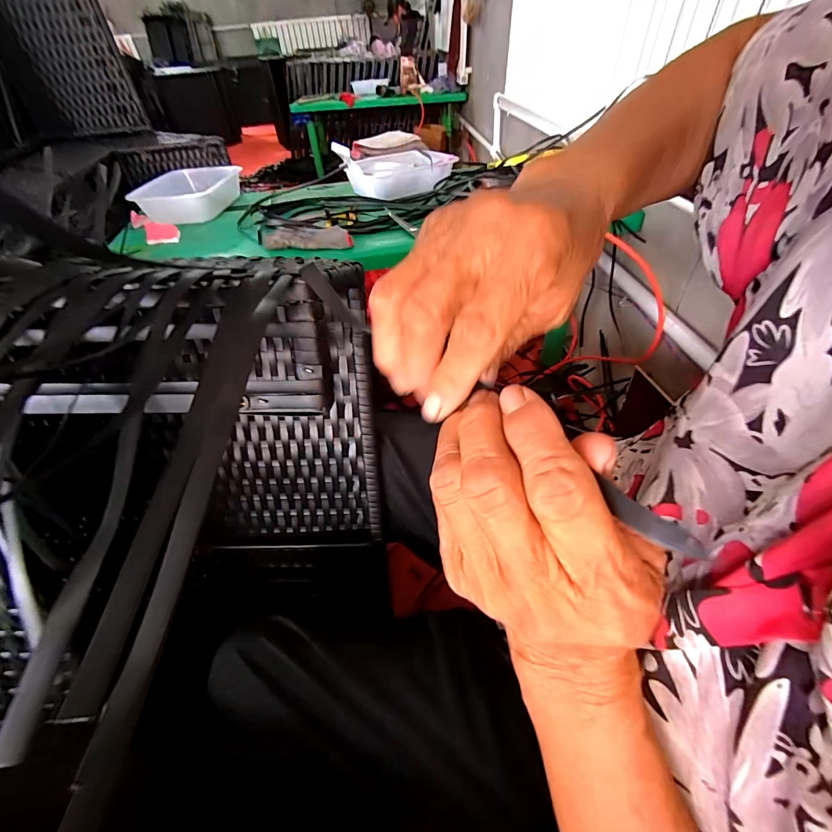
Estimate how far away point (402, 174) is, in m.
0.978
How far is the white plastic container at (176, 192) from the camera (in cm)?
103.0
